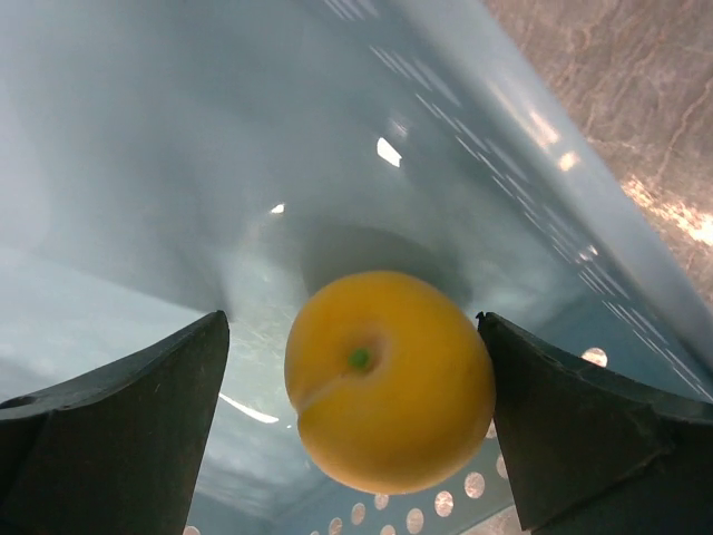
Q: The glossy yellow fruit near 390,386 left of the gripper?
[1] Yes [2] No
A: 2
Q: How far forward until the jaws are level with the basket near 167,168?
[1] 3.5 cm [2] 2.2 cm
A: 2
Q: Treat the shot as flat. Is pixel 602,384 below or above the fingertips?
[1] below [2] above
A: 1
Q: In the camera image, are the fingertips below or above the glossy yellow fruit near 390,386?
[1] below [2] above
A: 2
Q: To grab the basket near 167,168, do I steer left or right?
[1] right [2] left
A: 2
